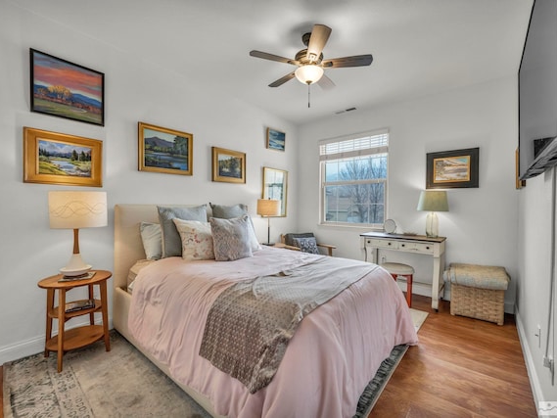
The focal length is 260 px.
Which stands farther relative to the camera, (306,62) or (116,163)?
(116,163)

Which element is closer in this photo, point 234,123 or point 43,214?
point 43,214

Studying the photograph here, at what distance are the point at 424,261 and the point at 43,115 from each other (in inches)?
175

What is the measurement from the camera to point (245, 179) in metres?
3.89

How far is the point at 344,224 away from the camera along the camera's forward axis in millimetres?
4366

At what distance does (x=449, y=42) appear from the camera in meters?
2.33

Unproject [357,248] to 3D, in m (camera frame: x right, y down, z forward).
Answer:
(1.30, 0.64, 4.17)

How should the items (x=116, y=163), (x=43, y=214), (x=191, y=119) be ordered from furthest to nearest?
(x=191, y=119), (x=116, y=163), (x=43, y=214)

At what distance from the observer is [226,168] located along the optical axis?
362cm

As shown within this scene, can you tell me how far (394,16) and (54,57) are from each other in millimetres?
2833

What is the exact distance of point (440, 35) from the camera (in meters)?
2.24

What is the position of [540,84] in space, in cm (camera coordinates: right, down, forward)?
(110, -52, 105)

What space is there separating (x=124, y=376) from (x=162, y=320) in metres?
0.52

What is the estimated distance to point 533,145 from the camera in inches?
49.1

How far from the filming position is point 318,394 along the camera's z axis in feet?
3.83

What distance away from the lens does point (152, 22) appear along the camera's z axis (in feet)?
7.19

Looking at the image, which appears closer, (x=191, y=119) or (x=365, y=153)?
(x=191, y=119)

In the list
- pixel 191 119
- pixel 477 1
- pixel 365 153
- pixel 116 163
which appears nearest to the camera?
pixel 477 1

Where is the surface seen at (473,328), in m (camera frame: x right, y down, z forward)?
(2.00, 1.22, 2.59)

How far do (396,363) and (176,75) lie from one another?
3.66 metres

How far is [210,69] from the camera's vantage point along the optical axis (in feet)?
9.61

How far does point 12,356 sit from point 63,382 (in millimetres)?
637

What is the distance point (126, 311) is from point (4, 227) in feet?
3.67
